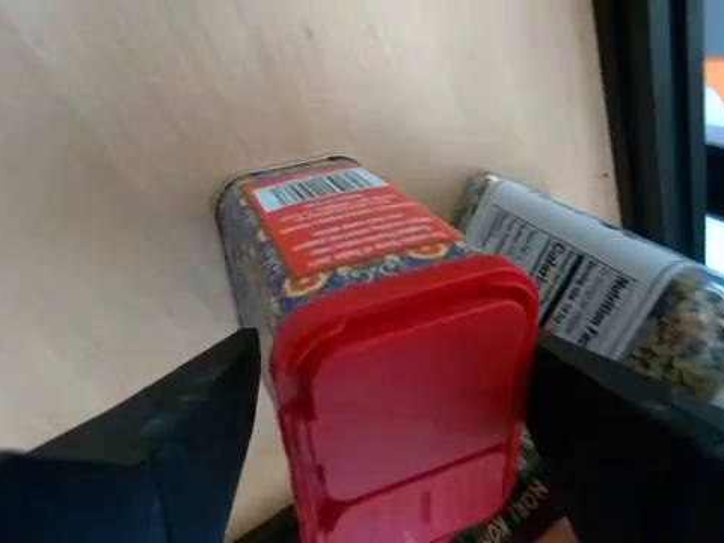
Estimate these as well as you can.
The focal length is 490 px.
### camera to the red blocky spice jar at (x=364, y=258) distance pls
In m, please.
The camera is 0.089 m from the red blocky spice jar at (x=364, y=258).

### What is the direct line distance between the red blocky spice jar at (x=364, y=258) and the white label at (x=592, y=272)? In m, please.
They're about 0.066 m apart.

### How far into the scene is the white label at (x=592, y=272), counting from the camera? In m, please.
It's roughly 0.124 m from the lens.

### For this image, determine the depth of the spot at (x=171, y=100). In m, please.
0.124 m from the camera.

### What's the depth to the spot at (x=285, y=406)? In m, please.
0.077 m.

### Check the photo: how much farther is the spot at (x=145, y=98) than the spot at (x=509, y=290)? In m, please.
Approximately 0.039 m.

### Under 0.3 m from the camera, the spot at (x=595, y=35)?
yes

### Estimate the real-world distance between the spot at (x=595, y=35) and the spot at (x=285, y=406). In m, please.
Straight line: 0.157 m.

